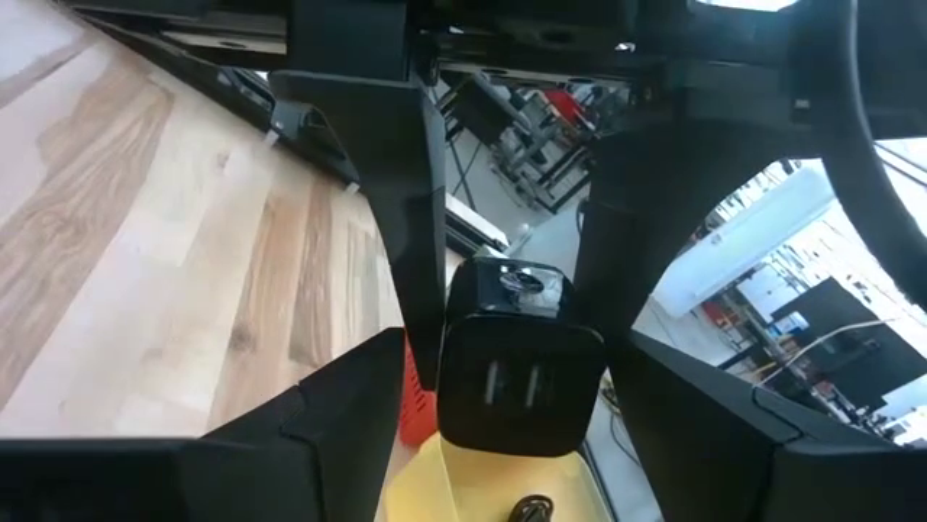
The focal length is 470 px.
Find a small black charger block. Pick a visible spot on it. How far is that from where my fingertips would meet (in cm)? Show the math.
Where the fingertips would meet: pixel (511, 343), depth ≈ 10.9 cm
Small black charger block: pixel (523, 357), depth ≈ 9.3 cm
Ahead = object depth - fingertip depth = 9.3 - 10.9 = -1.6 cm
Right of the fingertips ≈ 0.1 cm
Down from the fingertips ≈ 0.0 cm
Distance = sqrt(ahead^2 + right^2 + down^2) = sqrt((-1.6)^2 + 0.1^2 + 0.0^2) = 1.6 cm
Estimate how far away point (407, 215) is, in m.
0.10
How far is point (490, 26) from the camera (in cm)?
9.0
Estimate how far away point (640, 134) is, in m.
0.09
